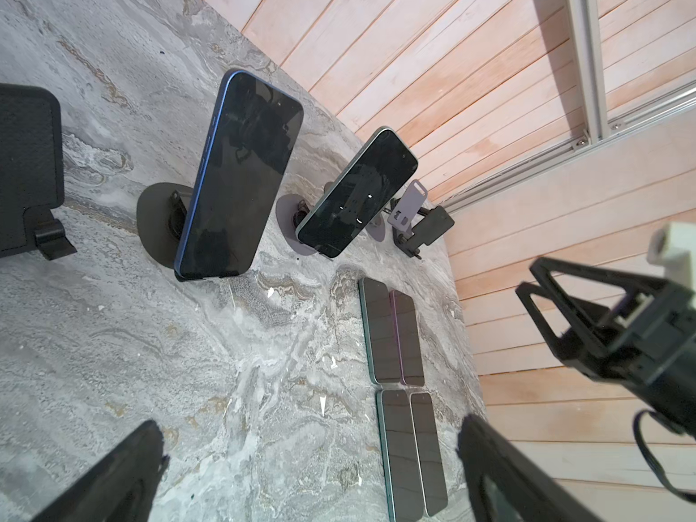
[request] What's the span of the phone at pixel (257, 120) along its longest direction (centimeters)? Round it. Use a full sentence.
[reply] Measured end to end, the phone at pixel (257, 120) is approximately 14 cm.
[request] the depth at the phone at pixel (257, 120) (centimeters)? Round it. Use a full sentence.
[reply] The range from the camera to the phone at pixel (257, 120) is 20 cm.
